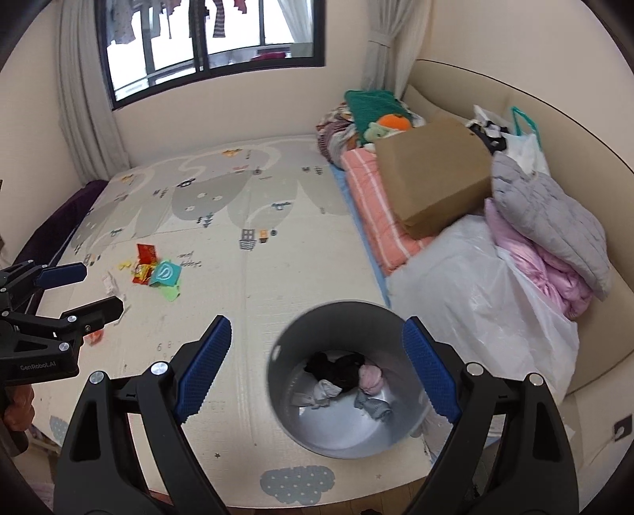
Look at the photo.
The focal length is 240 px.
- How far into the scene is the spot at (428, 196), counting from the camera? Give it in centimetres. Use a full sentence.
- The spot at (428, 196) lies at roughly 51.7 centimetres from the camera.
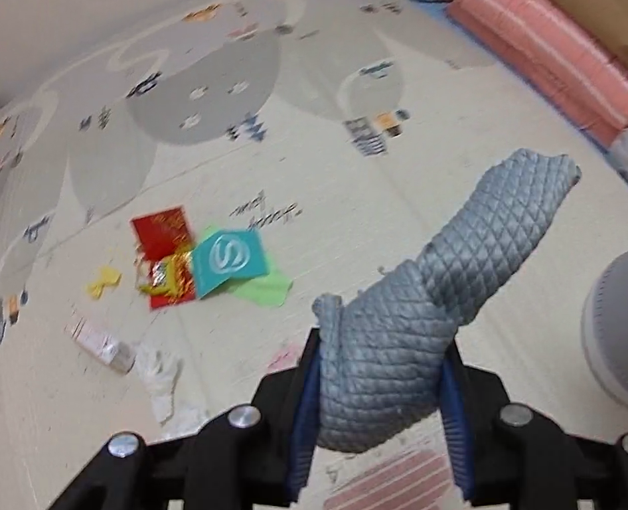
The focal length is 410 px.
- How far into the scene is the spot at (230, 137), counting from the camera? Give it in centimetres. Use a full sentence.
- The spot at (230, 137) lies at roughly 75.0 centimetres from the camera.
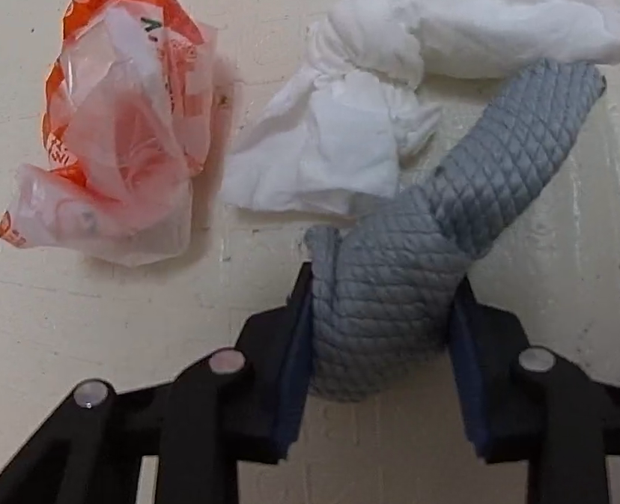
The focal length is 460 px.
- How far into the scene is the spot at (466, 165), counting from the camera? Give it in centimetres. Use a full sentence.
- The spot at (466, 165) lies at roughly 9.7 centimetres from the camera.
